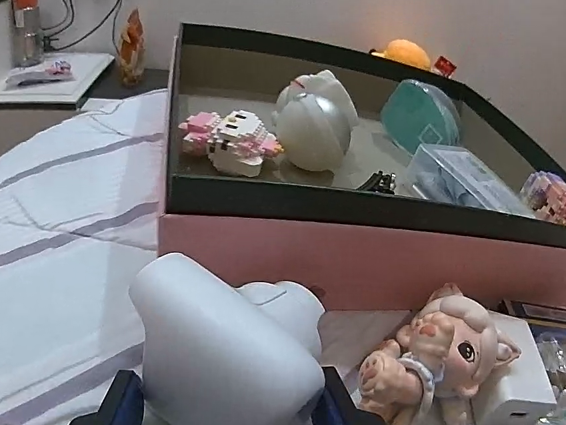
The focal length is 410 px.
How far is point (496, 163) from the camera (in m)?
0.29
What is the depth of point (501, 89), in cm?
118.1
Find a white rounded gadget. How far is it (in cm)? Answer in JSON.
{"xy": [233, 374], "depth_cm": 9.5}
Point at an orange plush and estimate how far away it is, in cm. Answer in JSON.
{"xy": [400, 49], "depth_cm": 98.4}
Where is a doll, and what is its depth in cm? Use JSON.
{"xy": [441, 356], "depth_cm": 12.1}
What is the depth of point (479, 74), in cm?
115.5
